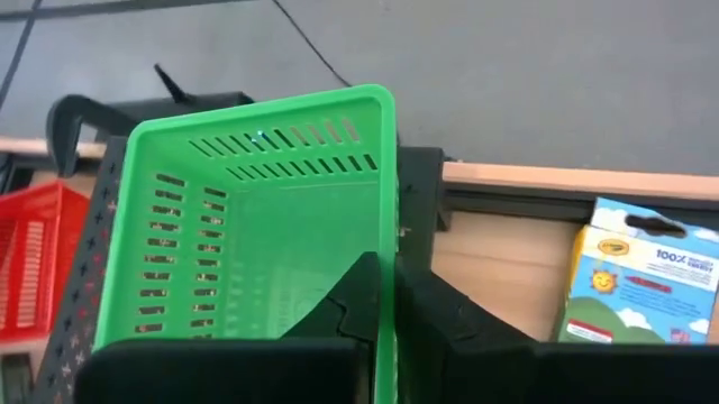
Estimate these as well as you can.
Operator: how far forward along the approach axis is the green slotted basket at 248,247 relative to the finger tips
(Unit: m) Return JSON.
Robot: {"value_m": 0.064}
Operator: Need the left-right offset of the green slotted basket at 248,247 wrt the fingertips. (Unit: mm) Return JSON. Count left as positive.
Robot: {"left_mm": 64}
